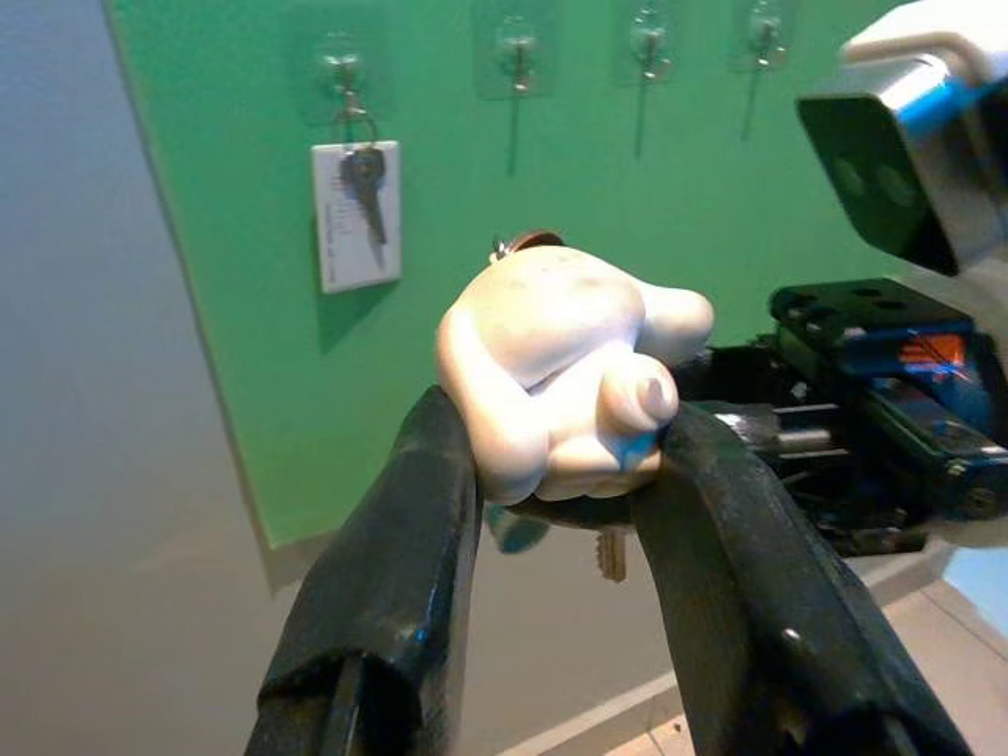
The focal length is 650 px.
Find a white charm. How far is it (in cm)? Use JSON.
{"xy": [552, 370], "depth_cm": 9.2}
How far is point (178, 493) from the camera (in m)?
0.45
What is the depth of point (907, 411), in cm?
12.3
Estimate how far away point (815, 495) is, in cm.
14.2
